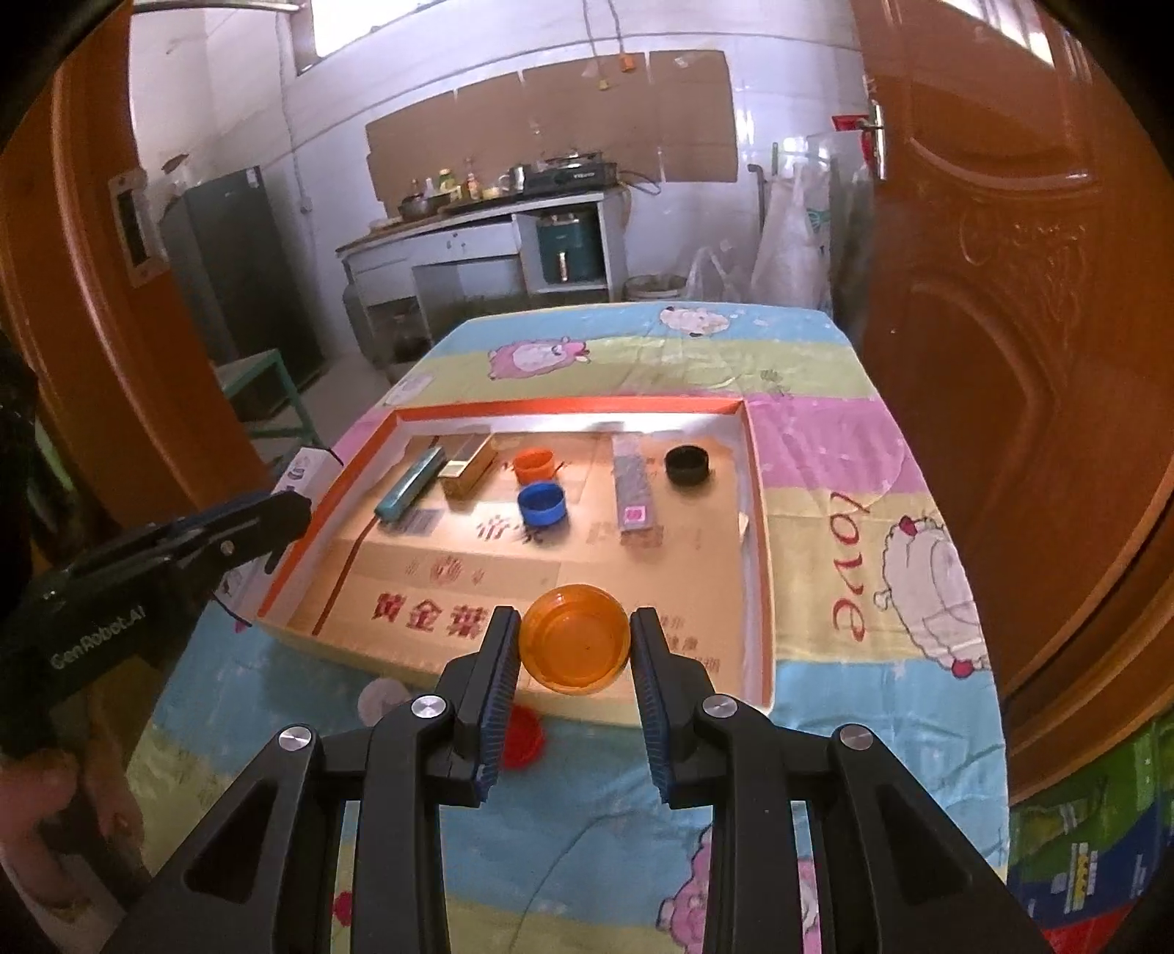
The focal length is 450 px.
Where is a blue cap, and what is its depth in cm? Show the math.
Position in the image: (540, 501)
Opposite edges: (519, 508), (565, 499)
Apparent size = sqrt((565 - 519)**2 + (508 - 499)**2) = 47 px
Actual size ~ 3.0 cm
Distance from the camera = focal length * actual size / apparent size = 450 * 3.0 / 47 = 28.7 cm
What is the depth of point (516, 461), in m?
0.324
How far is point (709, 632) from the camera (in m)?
0.215
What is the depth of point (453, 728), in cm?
7.5
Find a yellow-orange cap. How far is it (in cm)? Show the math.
Position in the image: (577, 641)
Opposite edges: (574, 584), (574, 694)
Apparent size = 694 - 584 = 110 px
Actual size ~ 3.0 cm
Distance from the camera = focal length * actual size / apparent size = 450 * 3.0 / 110 = 12.3 cm
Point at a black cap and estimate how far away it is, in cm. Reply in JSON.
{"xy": [687, 465], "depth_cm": 29.6}
